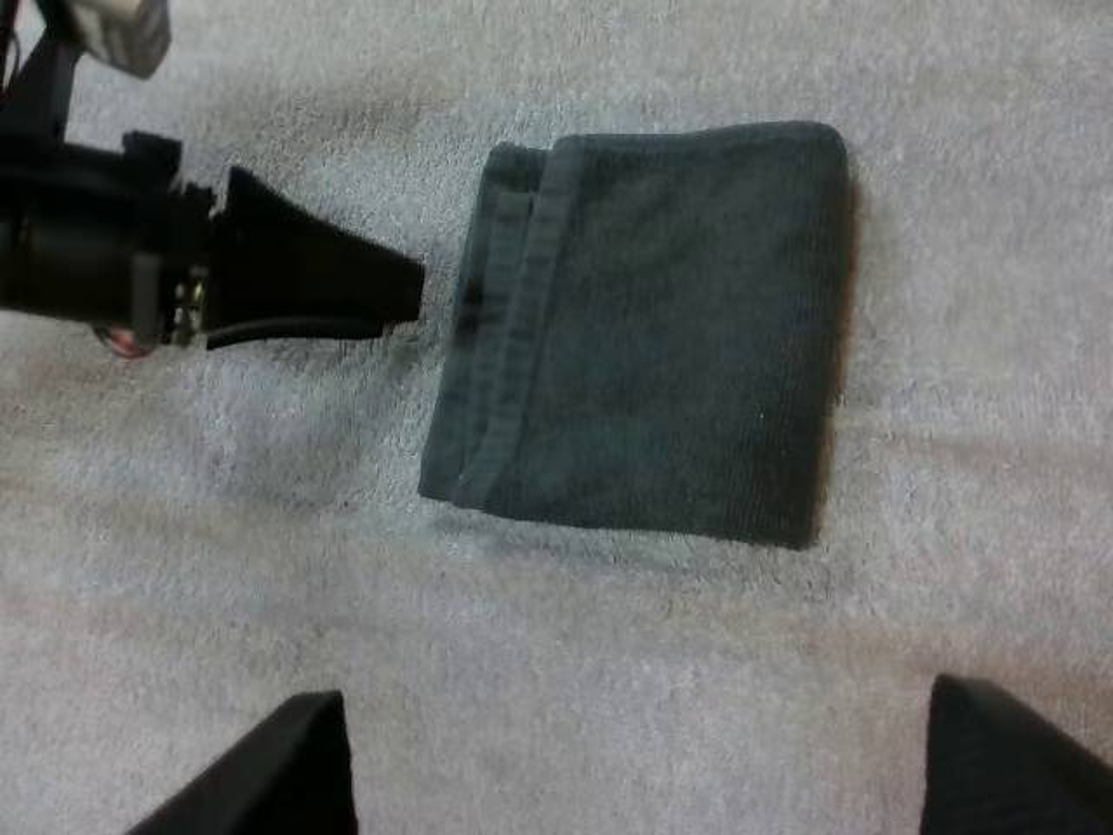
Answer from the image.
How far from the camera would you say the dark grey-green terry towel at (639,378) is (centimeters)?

Approximately 36.7 cm.

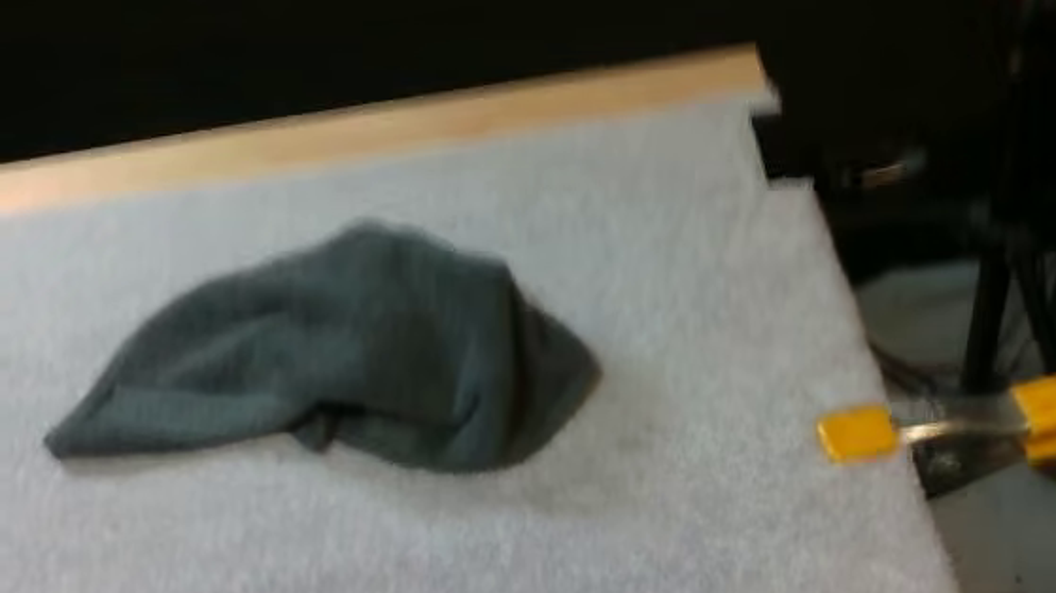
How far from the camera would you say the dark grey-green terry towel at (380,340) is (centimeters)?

Approximately 51.4 cm.

